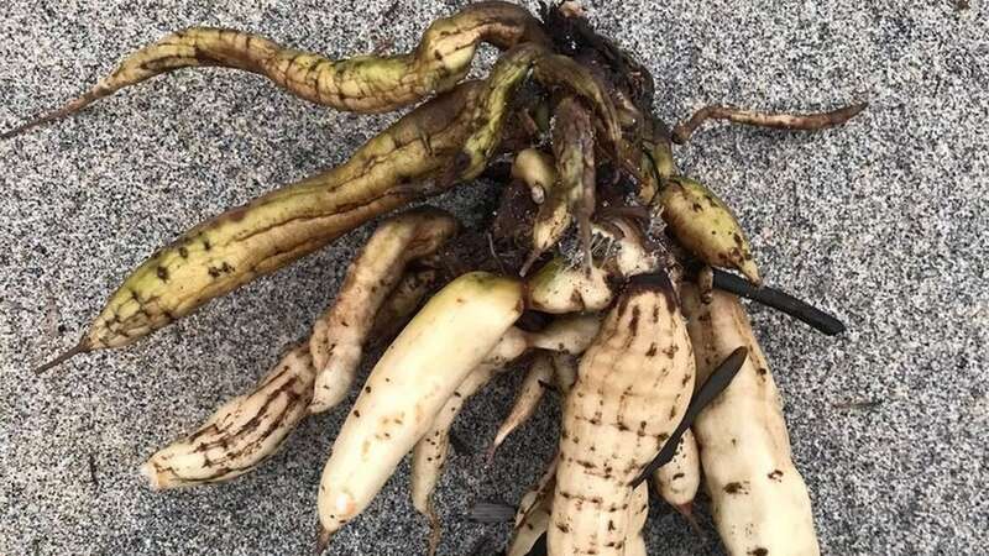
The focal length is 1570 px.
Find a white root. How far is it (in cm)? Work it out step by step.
Location: (412, 388)
Opposite edges: (320, 544), (496, 277)
Span in the image = √((496 − 320)² + (544 − 277)²) = 320 px
Real span ≈ 9.7 cm
Distance from the camera = focal length × real span / span in the image = 1570 × 9.7 / 320 = 47.6 cm
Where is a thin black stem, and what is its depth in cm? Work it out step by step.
Location: (696, 409)
Opposite edges: (634, 487), (744, 347)
Span in the image = √((744 − 634)² + (487 − 347)²) = 178 px
Real span ≈ 5.8 cm
Distance from the camera = focal length × real span / span in the image = 1570 × 5.8 / 178 = 51.2 cm
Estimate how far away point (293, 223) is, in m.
0.500
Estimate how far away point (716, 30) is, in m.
0.566
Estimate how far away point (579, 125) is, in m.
0.456
